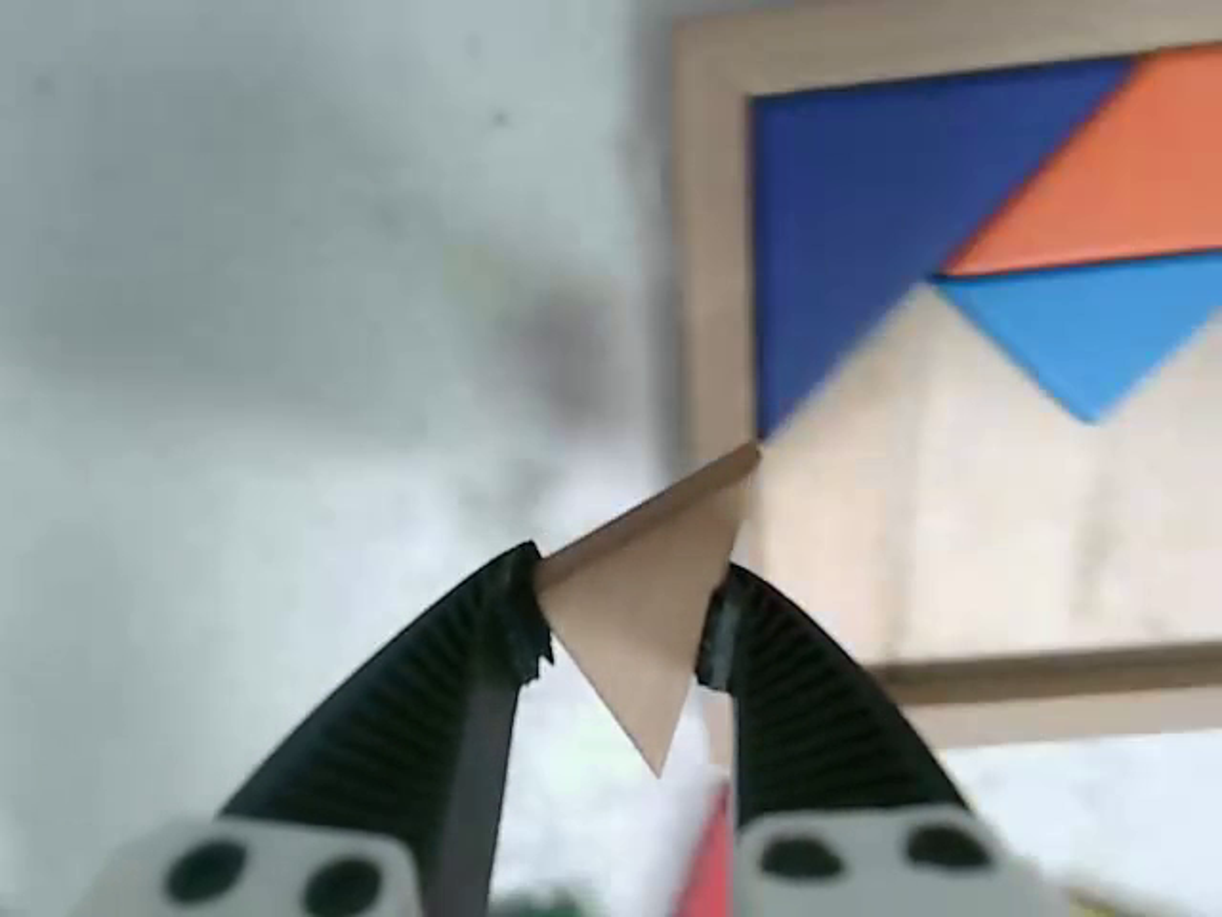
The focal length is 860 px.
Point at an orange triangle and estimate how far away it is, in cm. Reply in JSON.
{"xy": [1127, 172], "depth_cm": 11.8}
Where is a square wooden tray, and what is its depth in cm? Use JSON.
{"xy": [707, 249], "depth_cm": 12.2}
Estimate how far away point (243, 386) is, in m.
0.133
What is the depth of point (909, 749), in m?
0.089
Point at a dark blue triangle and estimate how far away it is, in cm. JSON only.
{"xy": [879, 211], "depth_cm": 12.0}
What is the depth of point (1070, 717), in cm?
16.0
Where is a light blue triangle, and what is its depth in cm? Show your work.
Location: (1089, 325)
Opposite edges: (1077, 266), (1092, 418)
Size in the image = sqrt((1092 - 1077)^2 + (418 - 266)^2) = 153 px
Real size ≈ 2.4 cm
Distance from the camera = focal length * real size / size in the image = 860 * 2.4 / 153 = 13.5 cm
